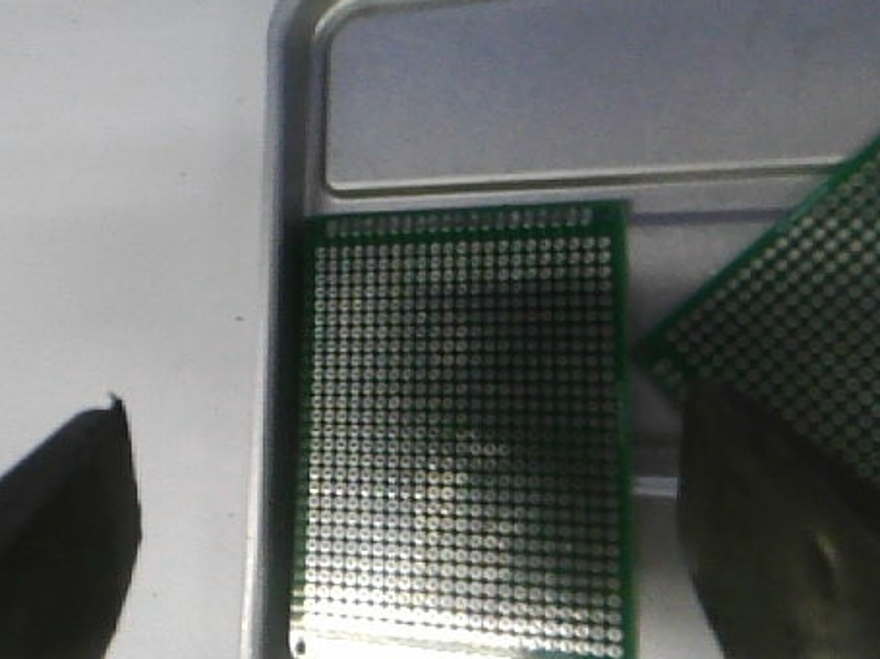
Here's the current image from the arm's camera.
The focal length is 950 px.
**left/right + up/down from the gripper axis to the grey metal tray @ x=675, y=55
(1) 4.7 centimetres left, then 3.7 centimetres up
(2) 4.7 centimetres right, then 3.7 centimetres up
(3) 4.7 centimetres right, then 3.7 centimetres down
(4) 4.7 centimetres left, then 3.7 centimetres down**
(2) 4.7 centimetres right, then 3.7 centimetres up

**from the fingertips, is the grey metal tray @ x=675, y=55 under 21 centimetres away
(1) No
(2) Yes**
(2) Yes

